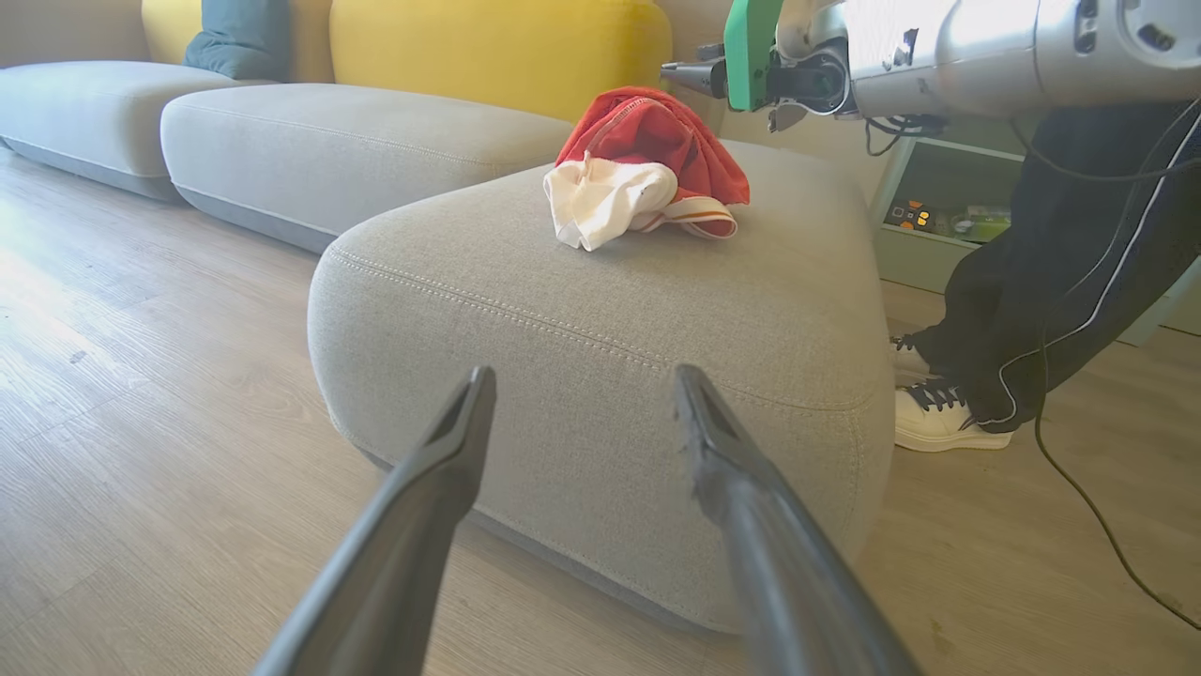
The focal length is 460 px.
Can I get the width of the white cloth (mm)? Roughly is fine. 113 millimeters, roughly.
How far back from the lens is the clothing seen at (1015,275) (mm)? Roughly is fine. I'd estimate 664 millimeters.
If you measured straight from the white cloth seen at (611,195) to the clothing seen at (1015,275) with a ruler, what would you get (mm)? Roughly is fine. Close to 663 millimeters.
Give me the range from the camera to the red fabric. Give it in mm. Roughly is fine. I'd estimate 442 millimeters.
